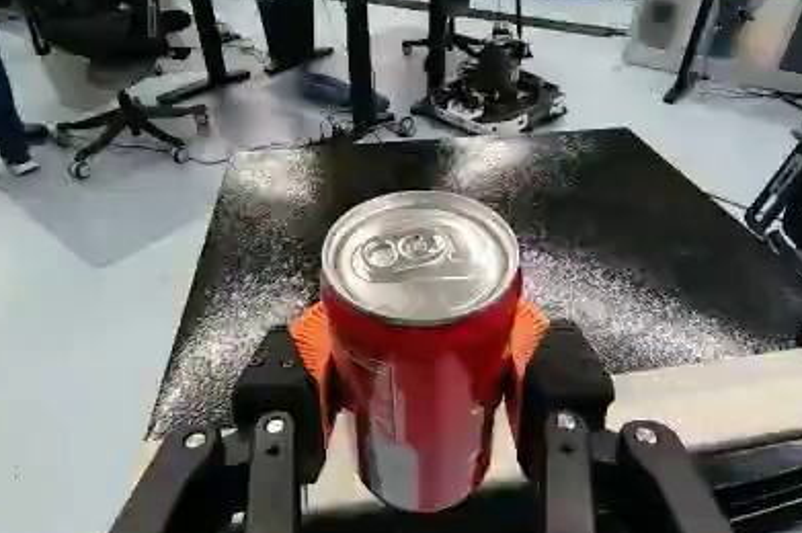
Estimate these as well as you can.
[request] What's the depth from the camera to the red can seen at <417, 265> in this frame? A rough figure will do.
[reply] 127 millimeters
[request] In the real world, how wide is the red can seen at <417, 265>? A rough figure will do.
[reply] 47 millimeters
